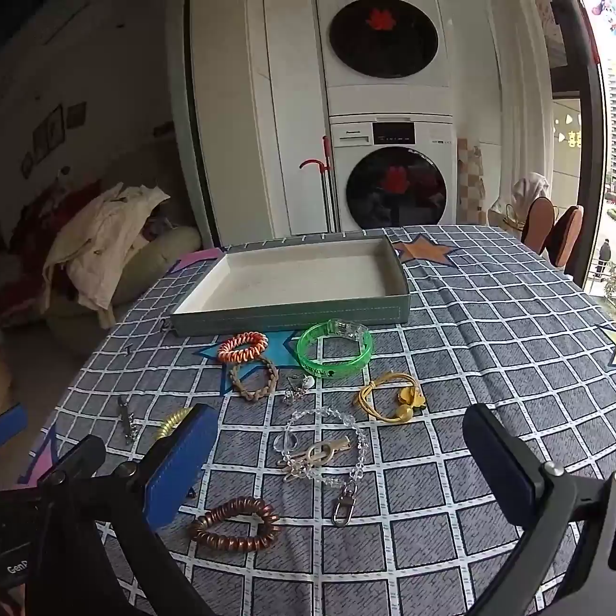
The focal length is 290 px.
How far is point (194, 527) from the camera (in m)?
0.139
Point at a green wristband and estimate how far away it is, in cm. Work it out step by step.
Pixel: (358, 332)
Edges: (299, 362), (371, 336)
Apparent size = √((371 - 299)² + (362 - 336)²) = 77 px
True size ≈ 7.6 cm
Depth = focal length × true size / apparent size = 290 × 7.6 / 77 = 28.6 cm
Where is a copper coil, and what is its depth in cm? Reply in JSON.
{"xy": [250, 505], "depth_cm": 15.1}
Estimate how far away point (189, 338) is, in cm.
33.7
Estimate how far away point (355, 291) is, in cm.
38.2
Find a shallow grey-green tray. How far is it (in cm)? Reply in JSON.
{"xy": [292, 283], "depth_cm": 41.8}
